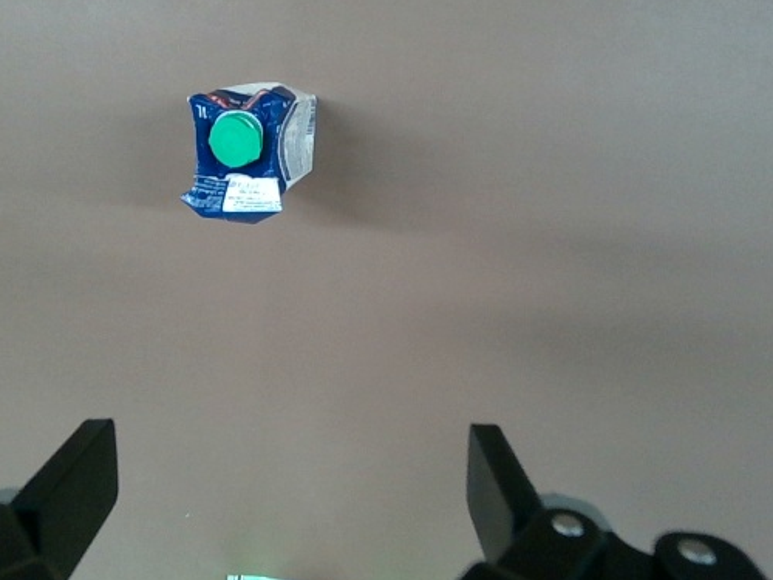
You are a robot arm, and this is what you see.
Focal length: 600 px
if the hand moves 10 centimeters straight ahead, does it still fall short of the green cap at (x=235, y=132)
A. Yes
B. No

A. Yes

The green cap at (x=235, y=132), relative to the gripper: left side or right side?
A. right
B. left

B. left

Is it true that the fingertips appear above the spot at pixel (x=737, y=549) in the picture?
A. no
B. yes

B. yes

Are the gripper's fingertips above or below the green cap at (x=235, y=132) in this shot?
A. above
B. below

B. below

